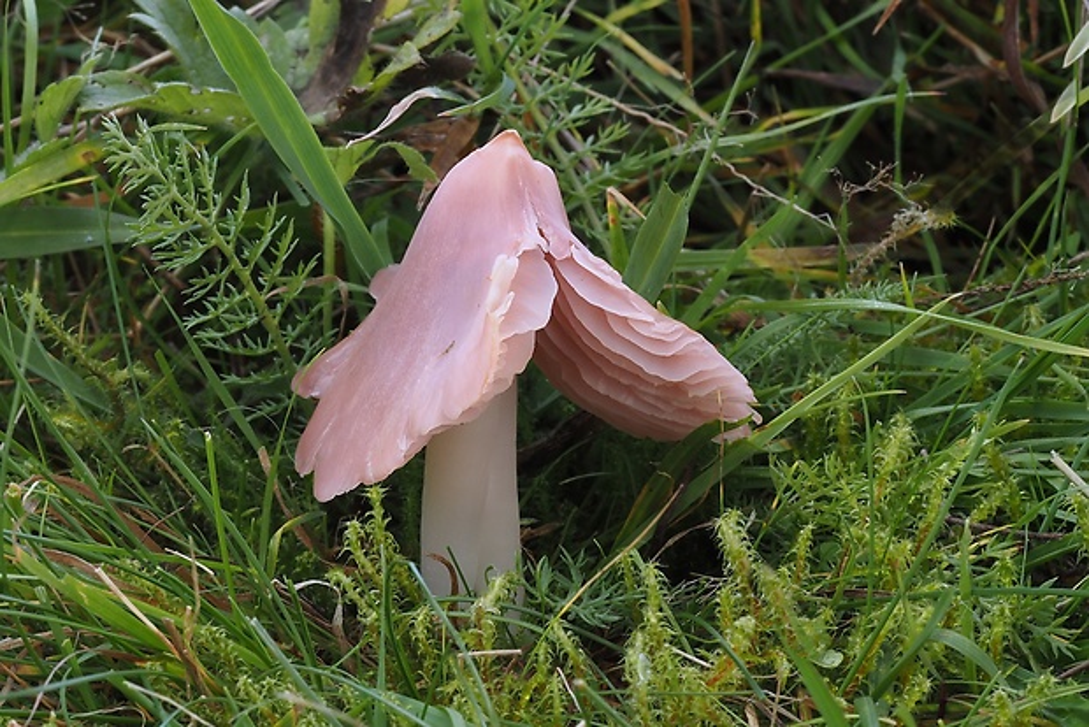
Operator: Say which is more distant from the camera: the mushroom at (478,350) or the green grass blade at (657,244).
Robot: green grass blade
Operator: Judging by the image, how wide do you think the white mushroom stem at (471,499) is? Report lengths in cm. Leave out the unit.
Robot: 1.2
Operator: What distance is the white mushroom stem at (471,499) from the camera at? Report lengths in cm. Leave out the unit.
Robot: 23.7
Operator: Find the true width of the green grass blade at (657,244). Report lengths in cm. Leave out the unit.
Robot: 0.6
